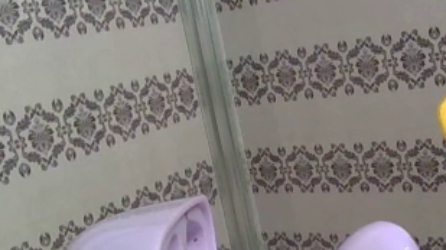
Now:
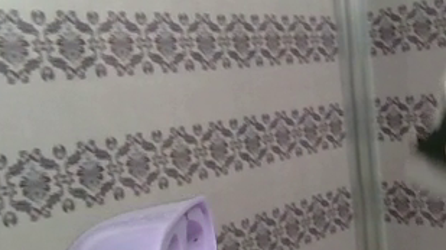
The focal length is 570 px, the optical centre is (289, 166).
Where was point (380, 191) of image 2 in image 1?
[244, 161]
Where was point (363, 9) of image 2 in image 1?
out of view
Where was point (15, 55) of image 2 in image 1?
out of view
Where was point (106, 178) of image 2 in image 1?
out of view
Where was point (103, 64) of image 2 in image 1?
out of view
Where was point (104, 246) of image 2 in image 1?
on the gripper
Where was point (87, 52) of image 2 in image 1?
out of view
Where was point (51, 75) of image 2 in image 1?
out of view
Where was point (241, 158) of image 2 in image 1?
[73, 144]
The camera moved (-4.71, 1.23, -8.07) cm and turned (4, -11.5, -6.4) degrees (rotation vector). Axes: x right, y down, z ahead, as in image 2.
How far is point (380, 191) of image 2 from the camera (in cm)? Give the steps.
Match in image 1: (244, 161)
Lens distortion: small
Without the rotation = (244, 161) rotated by (-4, 11.5, 6.4) degrees = (357, 202)
Disparity in x = 357 − 380 = -23 px
Pixels from centre = 357 − 289 = 68 px
Depth = (focal length × move right − pixels from centre × move ahead) ÷ disparity = (570 × (-4.71) − 68 × (-8.07)) ÷ (-23) = (-2684.7 − (-548.76)) ÷ (-23) = -2135.94 ÷ (-23) = 92.9 cm
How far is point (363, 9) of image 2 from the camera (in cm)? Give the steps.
Match in image 1: out of view, so can't triangulate
Estimated depth ≈ 88.8 cm
